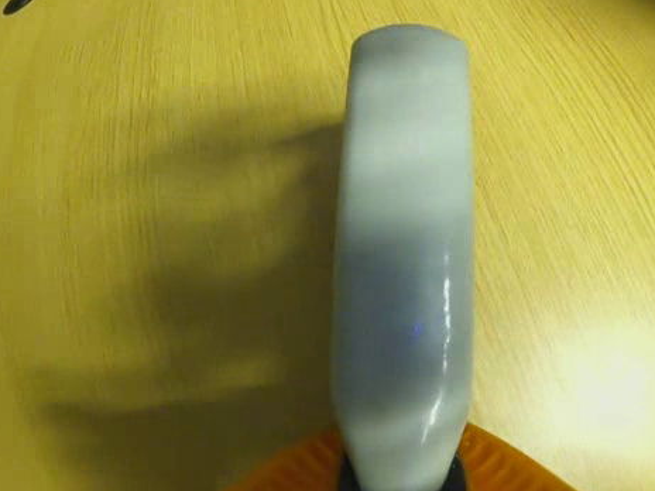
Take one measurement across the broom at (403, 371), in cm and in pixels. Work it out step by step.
Real size ≈ 3.4 cm
Endpoints: (332, 371), (472, 371)
Size in the image = 472 - 332 = 140 px
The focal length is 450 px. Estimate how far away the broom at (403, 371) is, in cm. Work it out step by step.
Depth = focal length · real size / size in the image = 450 · 3.4 / 140 = 10.9 cm
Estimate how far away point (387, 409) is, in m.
0.100
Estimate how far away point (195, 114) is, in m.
0.206
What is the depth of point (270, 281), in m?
0.183
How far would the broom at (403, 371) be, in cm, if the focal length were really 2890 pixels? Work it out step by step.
Depth = focal length · real size / size in the image = 2890 · 3.4 / 140 = 70.2 cm
